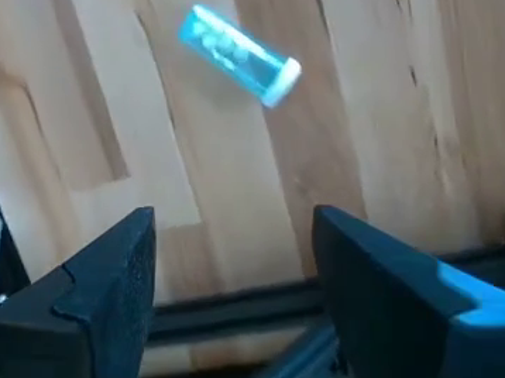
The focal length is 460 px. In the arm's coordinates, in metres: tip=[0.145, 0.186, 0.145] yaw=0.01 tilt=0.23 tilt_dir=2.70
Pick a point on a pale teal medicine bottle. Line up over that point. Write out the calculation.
Pale teal medicine bottle: pixel (263, 69)
Where the gripper would land: (275, 106)
Error right in the image ≈ -0.007 m
Error up in the image ≈ 0.022 m
Image right, in the arm's axes = (cos(yaw), sin(yaw)) = (cos(0.01), sin(0.01)) = (1.000, 0.010)
Image up, in the arm's axes = (-sin(yaw), cos(yaw)) = (-0.010, 1.000)
Move = error right * image right + error up * image up = -0.007 * (1.000, 0.010) + 0.022 * (-0.010, 1.000) = (-0.007, 0.022) m
Target = tip + move = (0.145, 0.186) + (-0.007, 0.022) = (0.138, 0.208) m
Length of the move = sqrt((-0.007)^2 + 0.022^2) = 0.023 m
Lined up already (within 0.02 m)? 0.023 >= 0.02, so no
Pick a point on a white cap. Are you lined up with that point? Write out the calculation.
White cap: pixel (291, 69)
Where the gripper would land: (275, 106)
Error right in the image ≈ 0.008 m
Error up in the image ≈ 0.023 m
Image right, in the arm's axes = (cos(yaw), sin(yaw)) = (cos(0.01), sin(0.01)) = (1.000, 0.010)
Image up, in the arm's axes = (-sin(yaw), cos(yaw)) = (-0.010, 1.000)
Move = error right * image right + error up * image up = 0.008 * (1.000, 0.010) + 0.023 * (-0.010, 1.000) = (0.008, 0.023) m
Target = tip + move = (0.145, 0.186) + (0.008, 0.023) = (0.153, 0.209) m
Length of the move = sqrt(0.008^2 + 0.023^2) = 0.024 m
Lined up (within 0.02 m)? 0.024 >= 0.02, so no
